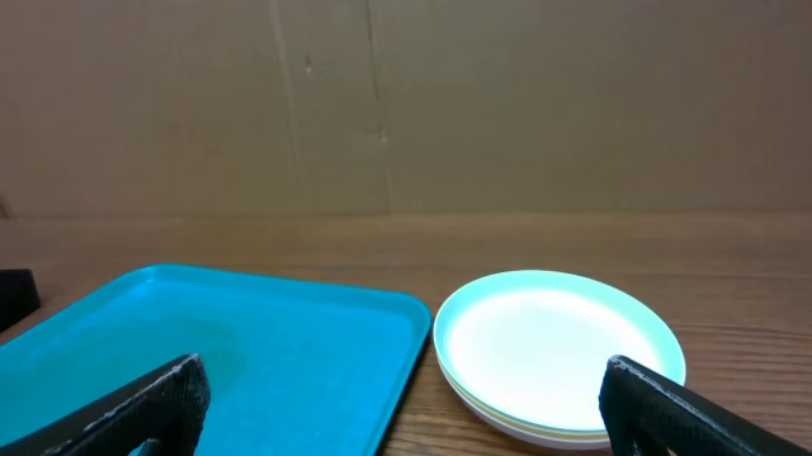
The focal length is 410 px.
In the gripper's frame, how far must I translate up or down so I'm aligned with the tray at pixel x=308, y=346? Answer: Down: 190 mm.
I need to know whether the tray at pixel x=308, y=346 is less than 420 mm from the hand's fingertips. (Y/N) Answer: Y.
